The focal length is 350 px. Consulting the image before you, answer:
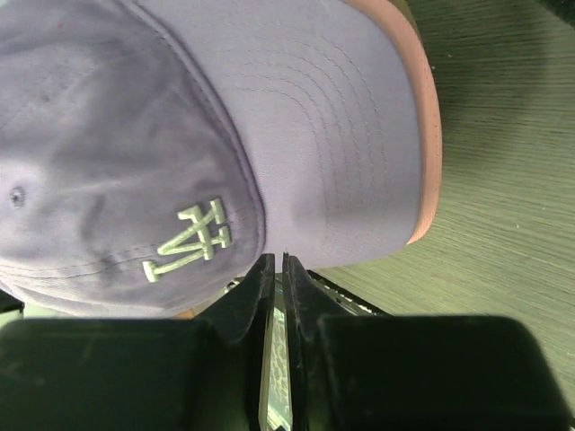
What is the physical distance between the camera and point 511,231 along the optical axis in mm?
221

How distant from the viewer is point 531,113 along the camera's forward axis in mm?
187

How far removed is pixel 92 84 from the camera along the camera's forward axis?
4.96 inches

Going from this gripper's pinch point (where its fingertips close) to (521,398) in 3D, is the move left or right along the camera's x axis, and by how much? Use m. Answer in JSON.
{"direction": "right", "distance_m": 0.023}

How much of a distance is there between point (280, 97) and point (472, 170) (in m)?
0.154

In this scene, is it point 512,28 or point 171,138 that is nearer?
point 171,138

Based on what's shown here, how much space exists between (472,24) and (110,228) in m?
0.211

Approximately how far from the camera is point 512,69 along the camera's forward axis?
186mm

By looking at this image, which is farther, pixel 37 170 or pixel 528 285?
pixel 528 285

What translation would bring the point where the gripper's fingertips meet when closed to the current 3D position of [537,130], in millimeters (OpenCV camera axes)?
(140, -66, 39)

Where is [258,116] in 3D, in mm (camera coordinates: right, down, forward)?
(-9, -39, 135)

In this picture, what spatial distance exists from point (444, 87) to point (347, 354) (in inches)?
8.88

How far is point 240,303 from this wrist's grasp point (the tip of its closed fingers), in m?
0.060

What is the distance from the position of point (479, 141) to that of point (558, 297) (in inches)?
4.25

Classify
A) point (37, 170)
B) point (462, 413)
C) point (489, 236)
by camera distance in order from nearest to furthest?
1. point (462, 413)
2. point (37, 170)
3. point (489, 236)

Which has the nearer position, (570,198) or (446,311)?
(570,198)

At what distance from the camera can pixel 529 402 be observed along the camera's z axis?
0.096ft

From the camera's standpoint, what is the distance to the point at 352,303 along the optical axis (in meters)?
0.387

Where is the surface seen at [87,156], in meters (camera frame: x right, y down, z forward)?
(-0.071, -0.023, 0.128)

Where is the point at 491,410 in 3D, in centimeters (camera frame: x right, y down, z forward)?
(1.7, 1.6, 2.9)

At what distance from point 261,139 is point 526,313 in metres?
0.220

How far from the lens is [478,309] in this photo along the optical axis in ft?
0.865

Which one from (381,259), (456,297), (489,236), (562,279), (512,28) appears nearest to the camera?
(512,28)

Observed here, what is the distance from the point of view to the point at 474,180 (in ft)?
0.743

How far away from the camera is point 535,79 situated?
18.0 centimetres

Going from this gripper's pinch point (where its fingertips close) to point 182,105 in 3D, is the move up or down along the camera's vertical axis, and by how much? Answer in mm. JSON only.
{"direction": "up", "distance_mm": 61}

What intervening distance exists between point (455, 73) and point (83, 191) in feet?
0.685
